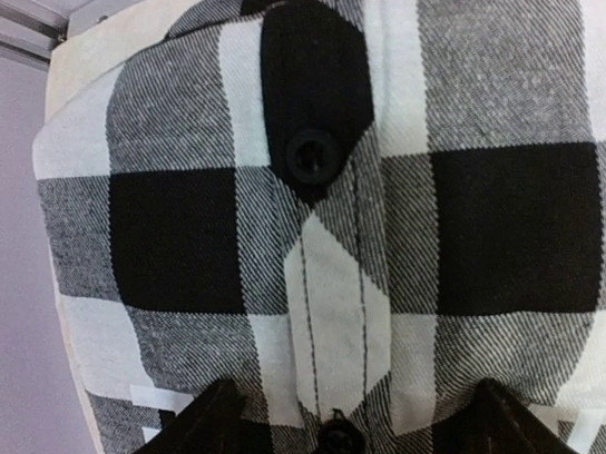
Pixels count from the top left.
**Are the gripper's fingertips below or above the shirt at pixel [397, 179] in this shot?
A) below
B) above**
A) below

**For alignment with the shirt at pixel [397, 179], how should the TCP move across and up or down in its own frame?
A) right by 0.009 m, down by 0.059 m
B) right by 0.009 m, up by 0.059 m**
B) right by 0.009 m, up by 0.059 m

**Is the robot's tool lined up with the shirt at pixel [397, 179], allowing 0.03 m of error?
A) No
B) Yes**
A) No

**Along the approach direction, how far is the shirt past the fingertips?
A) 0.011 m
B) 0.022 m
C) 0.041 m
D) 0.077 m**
A) 0.011 m

